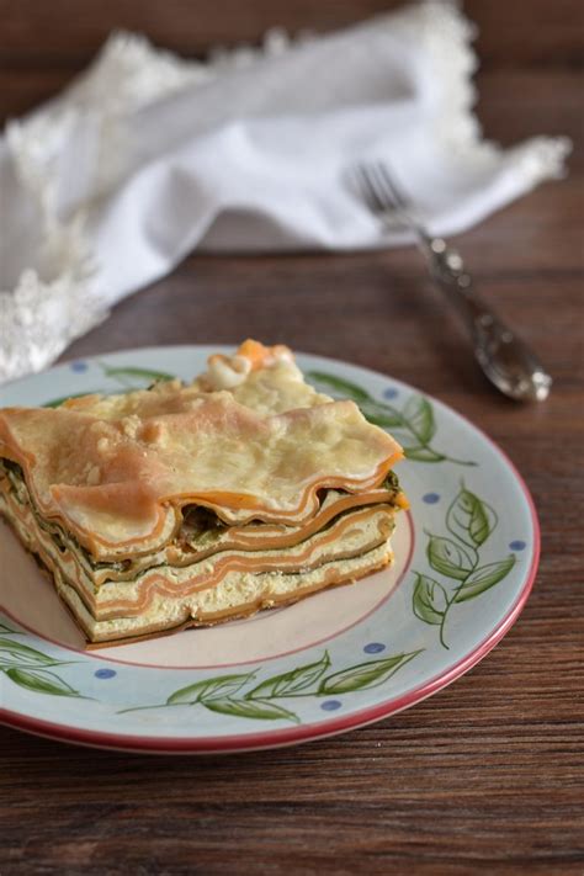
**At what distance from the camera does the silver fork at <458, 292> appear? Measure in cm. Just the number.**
93.8

